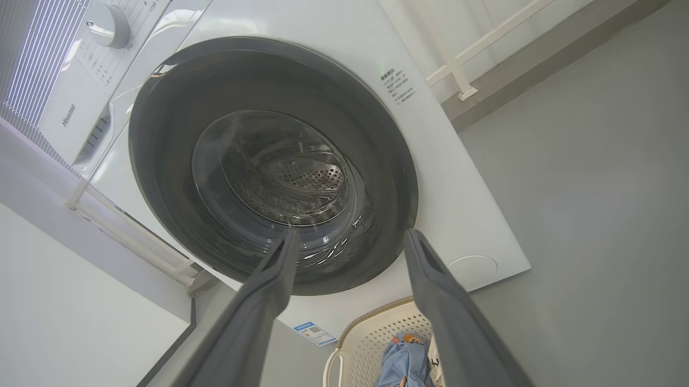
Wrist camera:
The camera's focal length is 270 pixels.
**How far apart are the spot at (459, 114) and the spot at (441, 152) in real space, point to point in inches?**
33.3 in.

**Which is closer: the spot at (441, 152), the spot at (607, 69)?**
The spot at (441, 152).

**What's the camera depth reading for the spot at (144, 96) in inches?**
14.1 in.

